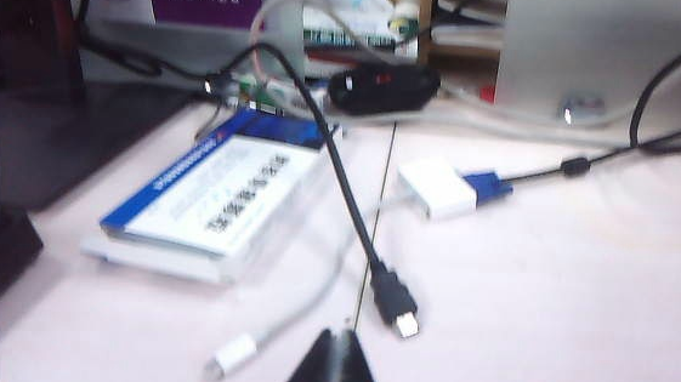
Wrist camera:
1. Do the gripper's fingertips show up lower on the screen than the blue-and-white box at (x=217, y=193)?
yes
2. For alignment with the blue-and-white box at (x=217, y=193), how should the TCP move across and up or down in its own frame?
left: 116 millimetres, down: 149 millimetres
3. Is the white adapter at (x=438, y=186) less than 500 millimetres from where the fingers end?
yes
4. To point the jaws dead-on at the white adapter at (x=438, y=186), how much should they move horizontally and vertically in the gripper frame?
right: 43 millimetres, down: 163 millimetres
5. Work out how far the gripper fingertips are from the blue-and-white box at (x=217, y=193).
315 millimetres
